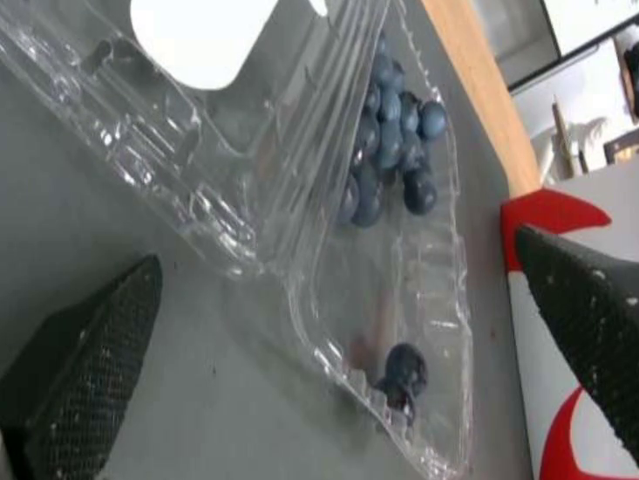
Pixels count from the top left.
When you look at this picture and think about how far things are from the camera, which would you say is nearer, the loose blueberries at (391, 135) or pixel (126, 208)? Pixel (126, 208).
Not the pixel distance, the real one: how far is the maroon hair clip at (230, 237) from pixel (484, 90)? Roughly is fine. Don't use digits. No maroon hair clip in this image.
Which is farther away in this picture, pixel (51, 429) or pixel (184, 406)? Pixel (184, 406).
